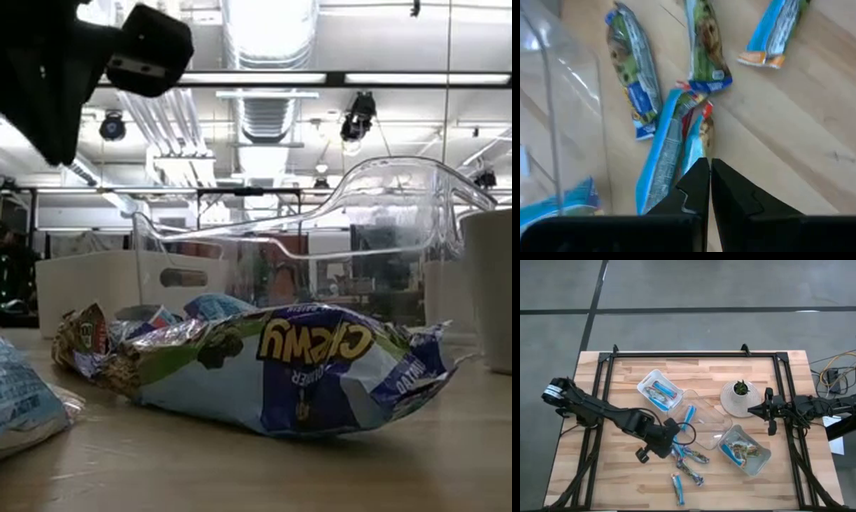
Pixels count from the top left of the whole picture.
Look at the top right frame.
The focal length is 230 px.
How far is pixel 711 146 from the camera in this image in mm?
194

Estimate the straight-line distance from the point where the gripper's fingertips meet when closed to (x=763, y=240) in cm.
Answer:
6.2

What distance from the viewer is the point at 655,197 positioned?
0.193 metres

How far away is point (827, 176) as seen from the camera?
198 mm

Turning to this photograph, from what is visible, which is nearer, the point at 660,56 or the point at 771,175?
the point at 771,175

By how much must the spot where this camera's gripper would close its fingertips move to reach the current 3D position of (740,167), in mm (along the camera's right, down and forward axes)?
(38, 18, 100)

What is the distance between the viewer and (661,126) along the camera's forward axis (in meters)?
0.193

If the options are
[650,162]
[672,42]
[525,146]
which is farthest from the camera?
[525,146]

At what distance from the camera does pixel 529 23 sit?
0.219 meters

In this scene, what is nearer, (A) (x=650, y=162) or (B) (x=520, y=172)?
(A) (x=650, y=162)

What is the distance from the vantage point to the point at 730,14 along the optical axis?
0.215m

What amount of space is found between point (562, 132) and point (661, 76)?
0.120 metres

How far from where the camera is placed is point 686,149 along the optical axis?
19.8cm

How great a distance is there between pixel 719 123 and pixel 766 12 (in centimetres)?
10.5

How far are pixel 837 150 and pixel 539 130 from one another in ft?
0.970

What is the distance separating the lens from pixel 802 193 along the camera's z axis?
20.1 cm

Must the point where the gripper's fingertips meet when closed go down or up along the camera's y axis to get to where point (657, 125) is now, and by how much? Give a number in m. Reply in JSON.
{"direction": "up", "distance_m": 0.020}

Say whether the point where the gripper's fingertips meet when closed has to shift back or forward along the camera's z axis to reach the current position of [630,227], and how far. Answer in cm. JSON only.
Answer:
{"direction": "back", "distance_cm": 7.5}

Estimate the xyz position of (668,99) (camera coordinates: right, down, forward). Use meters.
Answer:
(-0.017, -0.023, 0.197)

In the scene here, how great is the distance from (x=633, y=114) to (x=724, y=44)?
0.109 meters

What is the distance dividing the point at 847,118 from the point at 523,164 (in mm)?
326

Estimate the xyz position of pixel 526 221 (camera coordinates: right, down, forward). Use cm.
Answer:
(-14.4, 8.5, 19.9)

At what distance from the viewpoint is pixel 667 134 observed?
0.192 m

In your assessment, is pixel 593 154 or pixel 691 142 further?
pixel 593 154

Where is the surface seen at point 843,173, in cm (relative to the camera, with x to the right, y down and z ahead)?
(13.6, 4.1, 19.6)

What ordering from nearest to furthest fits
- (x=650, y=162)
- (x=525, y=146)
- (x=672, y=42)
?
(x=650, y=162) → (x=672, y=42) → (x=525, y=146)

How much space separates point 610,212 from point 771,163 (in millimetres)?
164
